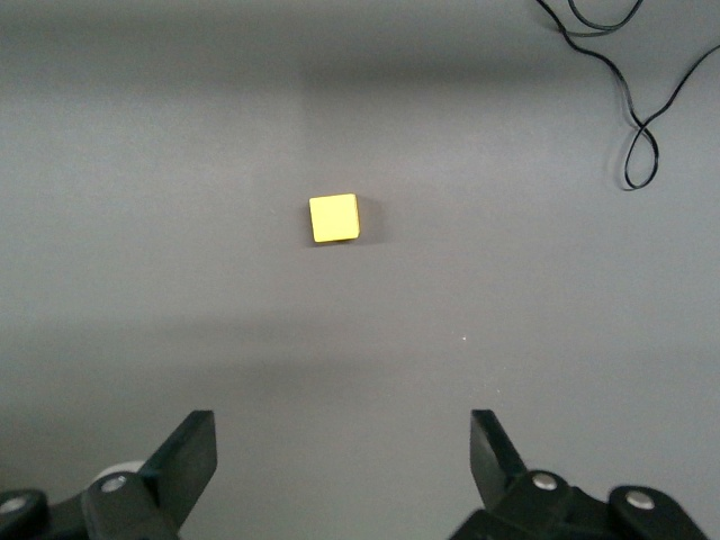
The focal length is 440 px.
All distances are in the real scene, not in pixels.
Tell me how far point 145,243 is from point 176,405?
0.735 feet

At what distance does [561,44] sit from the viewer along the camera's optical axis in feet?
1.651

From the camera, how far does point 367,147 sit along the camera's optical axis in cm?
52.8

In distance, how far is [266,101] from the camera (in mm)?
522

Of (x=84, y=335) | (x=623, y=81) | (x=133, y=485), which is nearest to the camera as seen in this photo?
(x=133, y=485)

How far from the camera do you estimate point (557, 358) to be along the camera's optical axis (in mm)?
567

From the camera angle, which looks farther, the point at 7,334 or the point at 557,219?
the point at 7,334

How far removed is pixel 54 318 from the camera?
576 millimetres

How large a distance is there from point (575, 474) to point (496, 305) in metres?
0.269

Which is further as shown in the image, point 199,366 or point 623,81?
point 199,366

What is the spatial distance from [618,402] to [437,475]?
0.861 feet

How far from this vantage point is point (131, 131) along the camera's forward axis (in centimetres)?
53.2

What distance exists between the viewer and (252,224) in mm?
547

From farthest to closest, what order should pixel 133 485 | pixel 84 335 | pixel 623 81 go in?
pixel 84 335
pixel 623 81
pixel 133 485

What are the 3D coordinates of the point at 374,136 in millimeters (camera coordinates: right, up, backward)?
(13, 163, -525)

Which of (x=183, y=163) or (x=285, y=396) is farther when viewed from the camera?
(x=285, y=396)

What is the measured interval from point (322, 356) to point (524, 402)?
0.277m

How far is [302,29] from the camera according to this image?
1.665ft

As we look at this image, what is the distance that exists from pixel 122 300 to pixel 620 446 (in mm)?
696

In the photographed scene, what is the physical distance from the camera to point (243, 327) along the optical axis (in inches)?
22.49

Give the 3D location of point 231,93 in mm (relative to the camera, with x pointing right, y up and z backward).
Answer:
(-159, 214, -521)

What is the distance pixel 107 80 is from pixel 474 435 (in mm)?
588

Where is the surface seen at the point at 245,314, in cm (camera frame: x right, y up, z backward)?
(-15.3, -5.6, -56.8)
